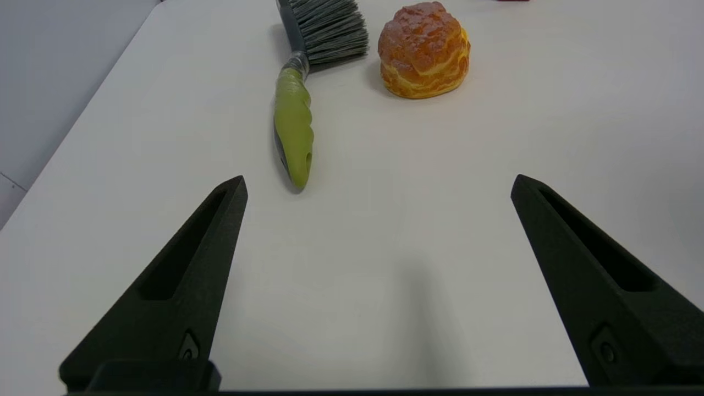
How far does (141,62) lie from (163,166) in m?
0.225

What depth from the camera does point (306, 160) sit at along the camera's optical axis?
0.800 ft

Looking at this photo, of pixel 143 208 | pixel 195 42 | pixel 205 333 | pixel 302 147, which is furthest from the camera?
pixel 195 42

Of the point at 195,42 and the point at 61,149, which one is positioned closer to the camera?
the point at 61,149

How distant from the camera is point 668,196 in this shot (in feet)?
0.645

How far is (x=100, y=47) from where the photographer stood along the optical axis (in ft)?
1.404

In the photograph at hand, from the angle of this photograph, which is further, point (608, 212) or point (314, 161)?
point (314, 161)

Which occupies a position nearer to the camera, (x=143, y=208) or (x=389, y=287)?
(x=389, y=287)

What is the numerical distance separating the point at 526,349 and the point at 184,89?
378 millimetres

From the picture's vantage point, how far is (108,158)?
12.20 inches

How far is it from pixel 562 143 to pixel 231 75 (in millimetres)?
316

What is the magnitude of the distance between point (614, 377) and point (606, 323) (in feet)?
0.036

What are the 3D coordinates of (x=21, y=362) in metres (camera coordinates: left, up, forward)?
(0.187, -0.089, 0.196)

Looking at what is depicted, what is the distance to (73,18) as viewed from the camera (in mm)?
390

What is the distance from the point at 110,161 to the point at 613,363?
0.363 metres

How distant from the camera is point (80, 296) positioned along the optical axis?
0.219m

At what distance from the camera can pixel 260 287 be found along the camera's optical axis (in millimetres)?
202

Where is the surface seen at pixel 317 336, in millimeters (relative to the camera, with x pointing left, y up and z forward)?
(20, -67, 178)

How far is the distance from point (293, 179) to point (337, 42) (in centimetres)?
16.5

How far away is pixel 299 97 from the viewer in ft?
0.879

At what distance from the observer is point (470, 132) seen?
257 mm

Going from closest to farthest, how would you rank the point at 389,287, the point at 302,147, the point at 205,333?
the point at 205,333
the point at 389,287
the point at 302,147

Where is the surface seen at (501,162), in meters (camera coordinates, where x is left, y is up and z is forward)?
(-0.095, 0.027, 0.233)
